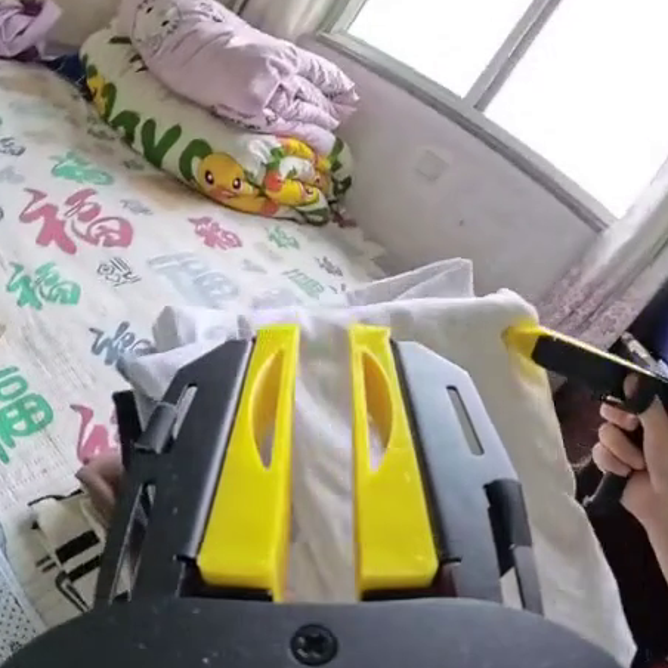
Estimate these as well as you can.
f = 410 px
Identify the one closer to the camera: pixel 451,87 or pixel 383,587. pixel 383,587
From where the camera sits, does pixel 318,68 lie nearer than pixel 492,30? yes
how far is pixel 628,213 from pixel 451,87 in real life 81.1 cm
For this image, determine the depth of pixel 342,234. 138.0 cm
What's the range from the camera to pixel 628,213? 106.2 cm
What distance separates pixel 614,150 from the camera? 119.3 cm
